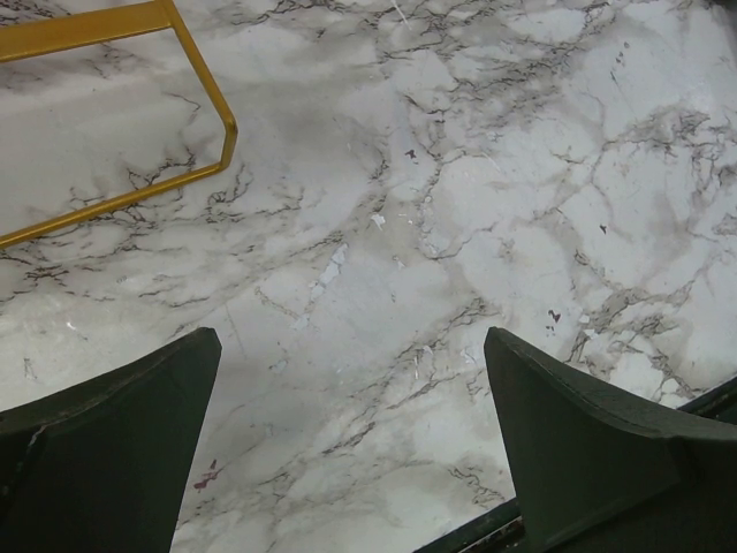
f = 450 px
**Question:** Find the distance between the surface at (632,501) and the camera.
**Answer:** About 6.7 centimeters.

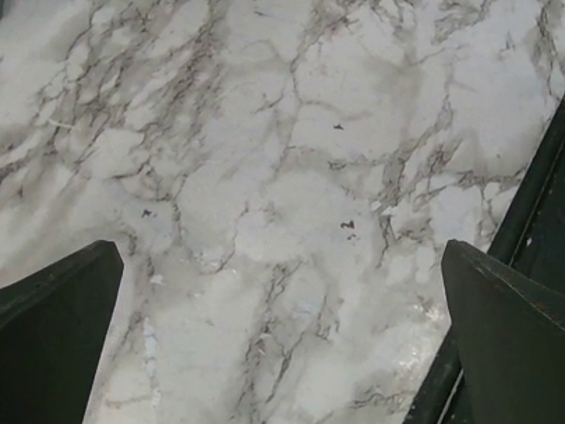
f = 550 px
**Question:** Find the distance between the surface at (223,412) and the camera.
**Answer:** About 33.0 centimeters.

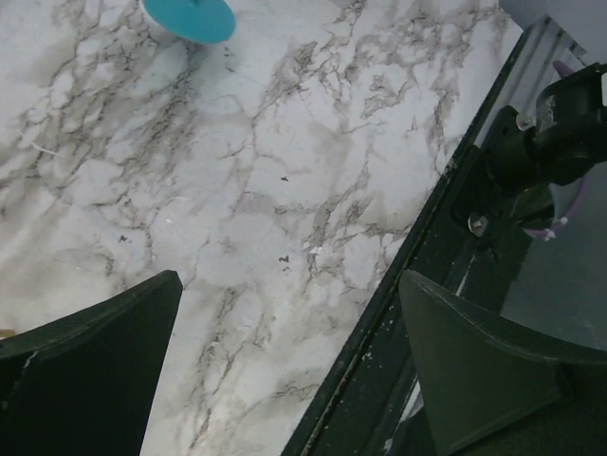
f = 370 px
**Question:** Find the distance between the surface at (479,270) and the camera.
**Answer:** About 42.0 centimeters.

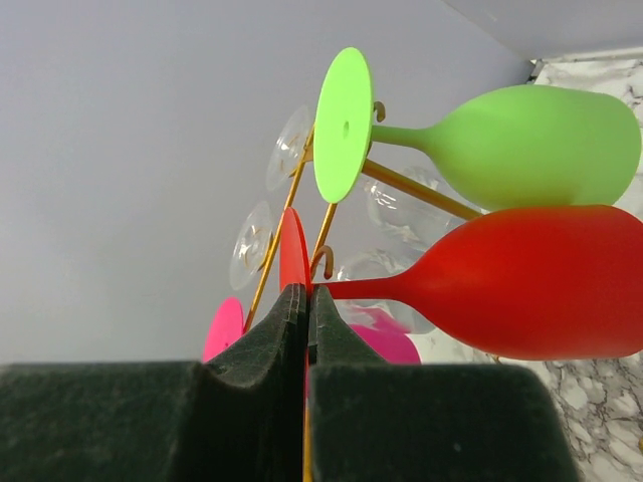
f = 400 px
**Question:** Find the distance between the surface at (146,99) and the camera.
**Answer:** About 50.7 centimeters.

